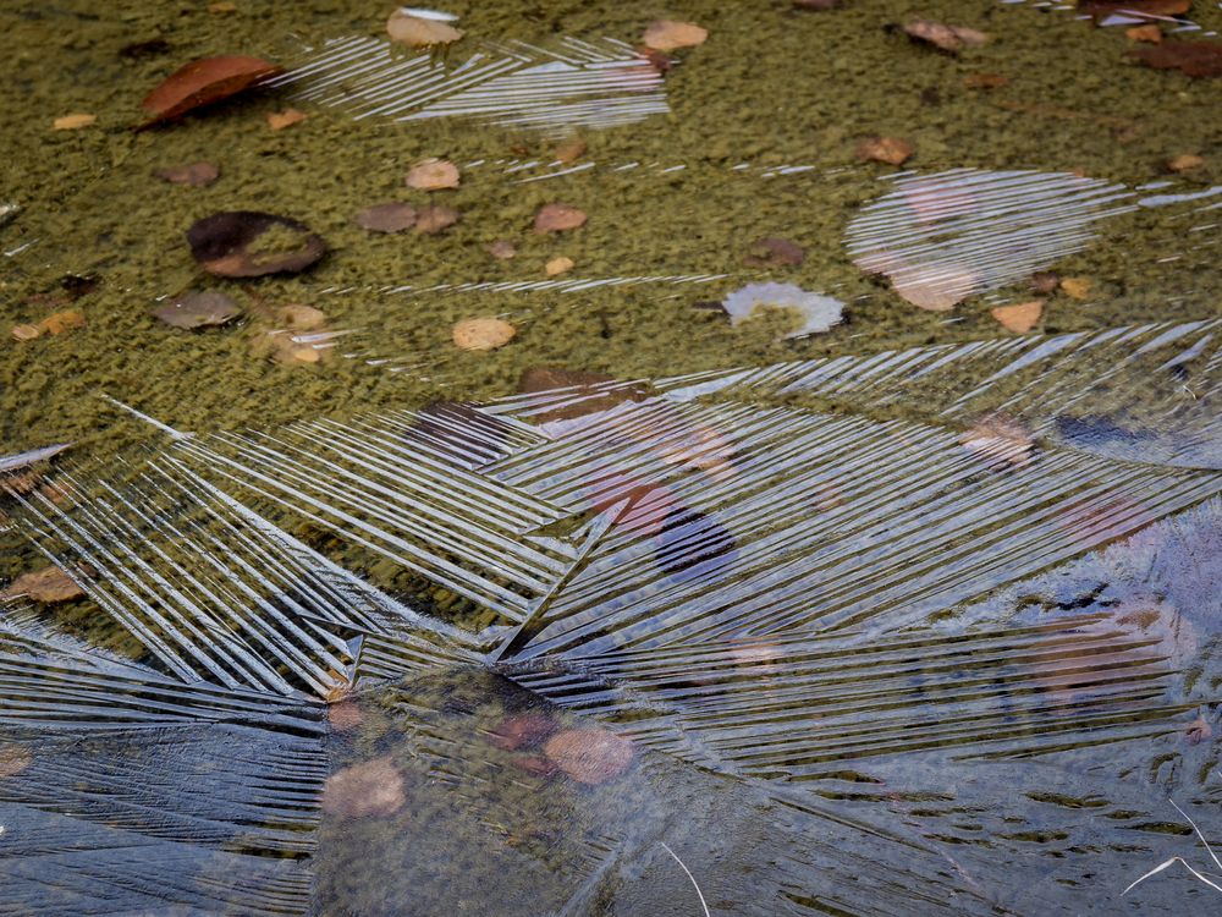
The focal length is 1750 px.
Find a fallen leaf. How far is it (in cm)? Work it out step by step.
Pixel: (203, 86)
Edge pixels: (144, 108), (273, 64)
Apparent size = √((273 − 144)² + (108 − 64)²) = 136 px
Real size ≈ 5.6 cm
Depth = focal length × real size ÷ apparent size = 1750 × 5.6 ÷ 136 = 72.1 cm
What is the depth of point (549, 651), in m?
0.526
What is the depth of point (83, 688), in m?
0.516
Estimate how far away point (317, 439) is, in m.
0.579
